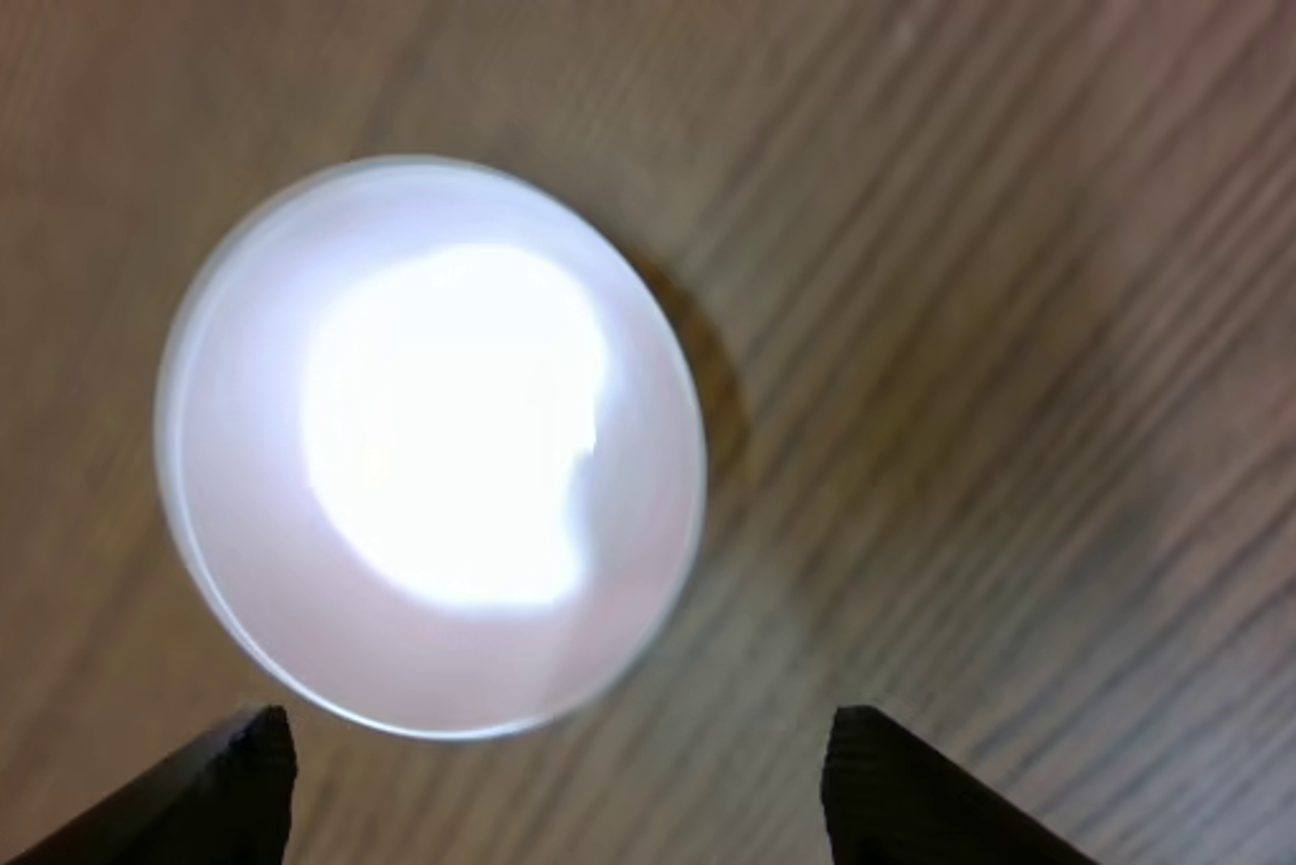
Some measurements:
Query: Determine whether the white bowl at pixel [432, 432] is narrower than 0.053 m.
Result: No
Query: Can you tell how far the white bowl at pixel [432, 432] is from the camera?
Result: 0.217 m
